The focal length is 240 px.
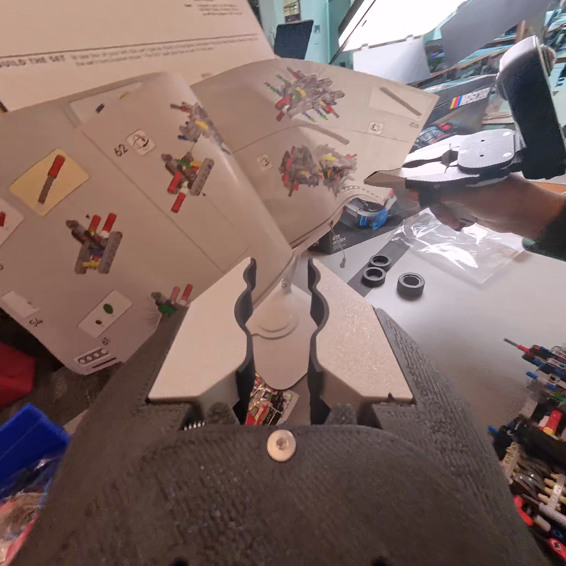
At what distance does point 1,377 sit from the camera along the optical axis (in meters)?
1.17

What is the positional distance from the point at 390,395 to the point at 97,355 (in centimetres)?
22.6

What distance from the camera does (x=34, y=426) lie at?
10.83 inches

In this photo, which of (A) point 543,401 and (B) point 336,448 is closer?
(B) point 336,448

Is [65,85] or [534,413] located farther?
[534,413]

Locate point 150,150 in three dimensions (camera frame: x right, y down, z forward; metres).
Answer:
(-0.101, -0.101, 0.181)

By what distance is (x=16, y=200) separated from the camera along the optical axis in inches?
6.13

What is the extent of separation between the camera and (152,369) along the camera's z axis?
2.76 inches

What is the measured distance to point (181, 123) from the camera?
19.0cm

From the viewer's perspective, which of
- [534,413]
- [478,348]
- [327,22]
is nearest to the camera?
[534,413]

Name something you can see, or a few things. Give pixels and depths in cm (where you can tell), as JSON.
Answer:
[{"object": "blue bin", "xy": [24, 434], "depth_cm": 27.0}, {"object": "clear plastic bag", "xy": [453, 245]}, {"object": "open instruction booklet", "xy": [190, 171], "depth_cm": 19.3}, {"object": "part-built model", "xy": [542, 428], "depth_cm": 23.6}, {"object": "white stand", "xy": [276, 343], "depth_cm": 39.6}]

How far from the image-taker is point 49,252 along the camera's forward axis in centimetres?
16.8

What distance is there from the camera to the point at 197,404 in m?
0.06

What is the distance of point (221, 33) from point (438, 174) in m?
0.29

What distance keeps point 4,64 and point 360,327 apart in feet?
0.94

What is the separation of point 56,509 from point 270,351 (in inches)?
13.77

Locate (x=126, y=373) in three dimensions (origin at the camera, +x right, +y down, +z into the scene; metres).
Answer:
(-0.045, 0.026, 0.069)

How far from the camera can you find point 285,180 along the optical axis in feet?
0.86
